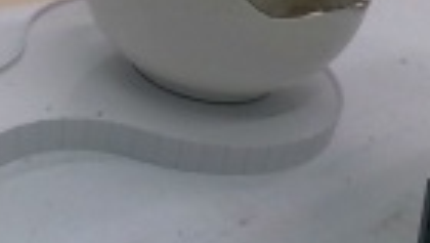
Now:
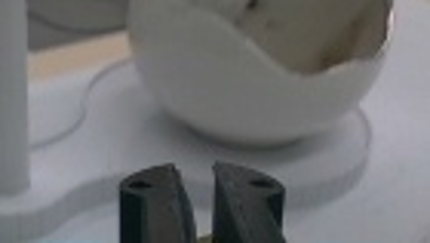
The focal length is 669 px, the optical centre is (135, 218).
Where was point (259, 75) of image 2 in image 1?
[230, 12]
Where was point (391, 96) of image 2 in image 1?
[359, 62]
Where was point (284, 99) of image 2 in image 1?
[255, 45]
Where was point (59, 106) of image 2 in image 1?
out of view
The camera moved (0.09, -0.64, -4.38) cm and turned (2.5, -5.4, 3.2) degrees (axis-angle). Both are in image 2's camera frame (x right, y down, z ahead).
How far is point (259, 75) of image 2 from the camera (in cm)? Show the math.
In image 1: (230, 12)
Lens distortion: small
Corrected for the turn = (230, 12) rotated by (-2.5, 5.4, -3.2) degrees = (283, 34)
Disparity in y = 34 - 75 = -41 px
Pixels from centre = 34 - 218 = -184 px
Depth = (focal length * move down - pixels from centre * move ahead) / disparity = (669 * (-0.64) - (-184) * (-4.38)) / (-41) = (-428.16 - 805.92) / (-41) = -1234.08 / (-41) = 30.1 cm
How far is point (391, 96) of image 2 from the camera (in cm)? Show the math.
In image 1: (359, 62)
Lens distortion: small
Corrected for the turn = (359, 62) rotated by (-2.5, 5.4, -3.2) degrees = (420, 73)
Disparity in x = 420 - 391 = 29 px
Pixels from centre = 420 - 135 = 285 px
Depth = (focal length * move right - pixels from centre * move ahead) / disparity = (669 * 0.09 - 285 * (-4.38)) / 29 = (60.21 - (-1248.3)) / 29 = 1308.51 / 29 = 45.1 cm
